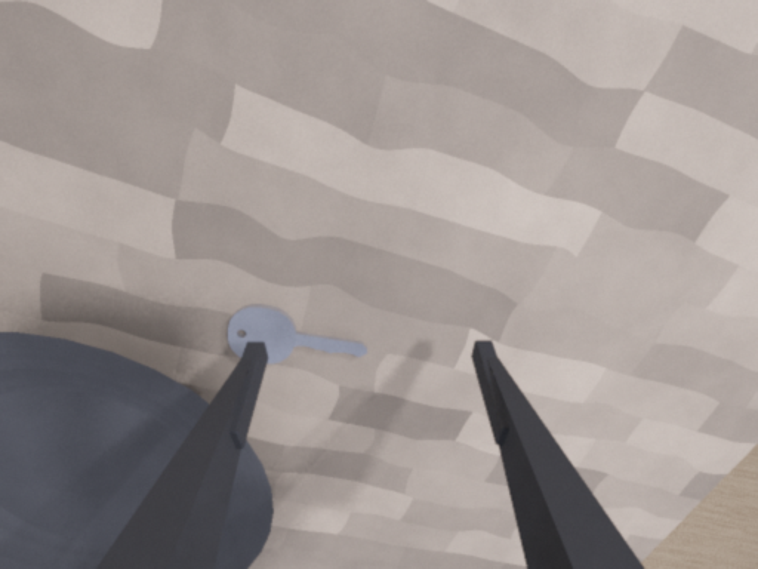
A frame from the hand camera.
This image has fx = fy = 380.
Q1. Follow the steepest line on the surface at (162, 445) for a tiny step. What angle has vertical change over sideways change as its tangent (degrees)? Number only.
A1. 0

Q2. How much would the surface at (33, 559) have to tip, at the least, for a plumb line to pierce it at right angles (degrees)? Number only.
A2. 23

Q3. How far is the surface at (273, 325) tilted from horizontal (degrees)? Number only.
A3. 0

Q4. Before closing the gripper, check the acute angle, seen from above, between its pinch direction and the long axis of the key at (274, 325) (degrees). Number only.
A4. 12

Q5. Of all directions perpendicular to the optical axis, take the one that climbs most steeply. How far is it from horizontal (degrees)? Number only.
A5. 25

